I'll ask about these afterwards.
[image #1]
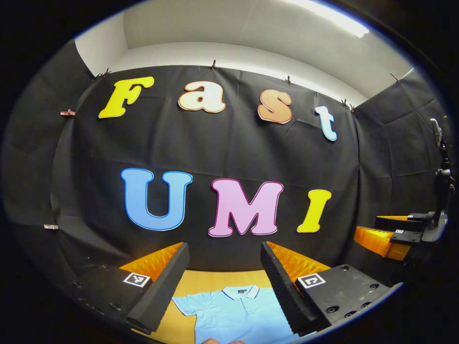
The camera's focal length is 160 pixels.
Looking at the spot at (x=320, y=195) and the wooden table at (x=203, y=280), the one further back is the spot at (x=320, y=195).
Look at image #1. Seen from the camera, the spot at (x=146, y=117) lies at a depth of 24.7 inches.
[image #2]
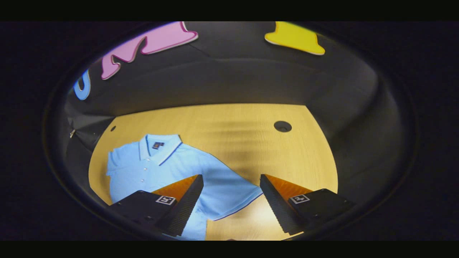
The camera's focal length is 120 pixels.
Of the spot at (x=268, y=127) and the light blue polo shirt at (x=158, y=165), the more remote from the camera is the spot at (x=268, y=127).
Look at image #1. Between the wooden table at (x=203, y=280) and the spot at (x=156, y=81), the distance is 49.9 inches.
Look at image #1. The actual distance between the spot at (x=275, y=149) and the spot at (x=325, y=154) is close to 13.3 inches.
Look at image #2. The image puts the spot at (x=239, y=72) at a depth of 11.6 inches.
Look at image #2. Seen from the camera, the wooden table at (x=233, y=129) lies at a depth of 14.7 inches.
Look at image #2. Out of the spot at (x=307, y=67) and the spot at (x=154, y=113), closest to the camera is the spot at (x=307, y=67).
